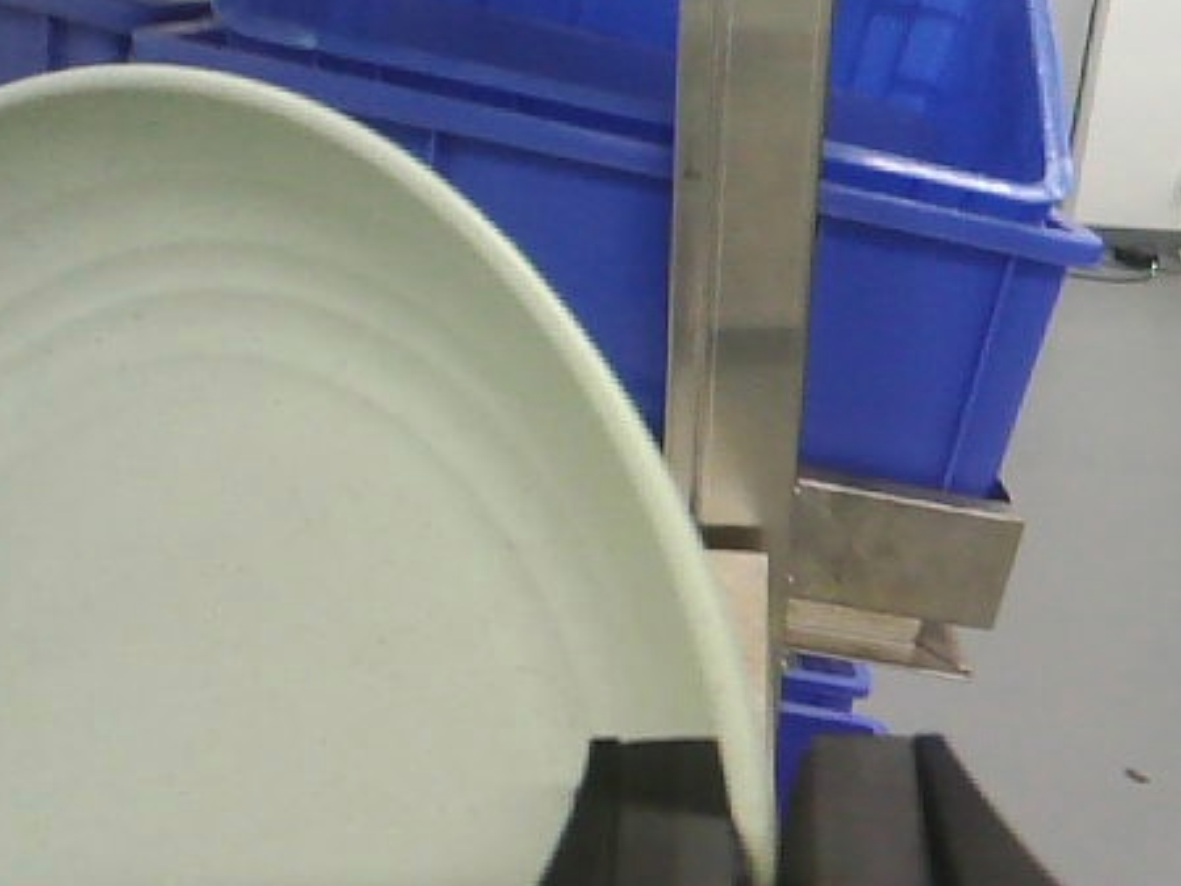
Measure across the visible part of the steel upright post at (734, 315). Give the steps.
Real size ≈ 6.1 cm
Opposite edges: (671, 313), (805, 319)
Size in pixels = sqrt((805 - 671)^2 + (319 - 313)^2) = 134 px
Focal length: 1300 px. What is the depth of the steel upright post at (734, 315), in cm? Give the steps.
Distance = focal length * real size / size in pixels = 1300 * 6.1 / 134 = 59.2 cm
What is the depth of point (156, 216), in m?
0.157
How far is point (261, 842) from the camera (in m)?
0.165
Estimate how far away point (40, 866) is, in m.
0.171
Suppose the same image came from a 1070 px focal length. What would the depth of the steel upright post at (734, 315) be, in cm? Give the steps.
Distance = focal length * real size / size in pixels = 1070 * 6.1 / 134 = 48.7 cm
